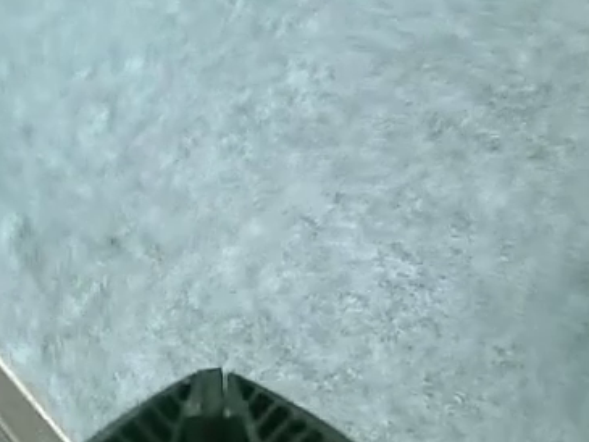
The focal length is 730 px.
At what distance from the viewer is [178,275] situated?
317 millimetres

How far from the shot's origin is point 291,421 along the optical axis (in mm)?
110

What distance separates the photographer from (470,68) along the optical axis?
0.992ft

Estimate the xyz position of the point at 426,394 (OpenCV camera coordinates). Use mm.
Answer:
(53, 69, 288)

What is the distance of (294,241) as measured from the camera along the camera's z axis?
1.012 ft

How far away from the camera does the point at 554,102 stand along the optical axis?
11.56 inches

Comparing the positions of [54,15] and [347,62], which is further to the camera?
[54,15]

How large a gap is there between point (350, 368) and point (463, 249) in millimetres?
66

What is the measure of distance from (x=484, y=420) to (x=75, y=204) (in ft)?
0.659

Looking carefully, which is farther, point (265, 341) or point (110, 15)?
point (110, 15)

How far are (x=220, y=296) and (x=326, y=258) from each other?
4.9cm

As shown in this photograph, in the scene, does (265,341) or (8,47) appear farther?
(8,47)

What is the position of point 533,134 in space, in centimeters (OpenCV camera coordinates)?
(9.4, -3.4, 29.4)

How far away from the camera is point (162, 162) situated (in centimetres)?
32.6

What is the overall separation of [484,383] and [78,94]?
0.220m

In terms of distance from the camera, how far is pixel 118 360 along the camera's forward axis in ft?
1.043

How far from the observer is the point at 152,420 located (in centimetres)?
11.3

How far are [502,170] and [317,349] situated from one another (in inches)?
4.08

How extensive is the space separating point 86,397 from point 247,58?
167mm

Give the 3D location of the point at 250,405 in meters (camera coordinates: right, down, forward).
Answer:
(-0.007, 0.030, 0.116)

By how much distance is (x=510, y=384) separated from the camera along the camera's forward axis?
0.282m
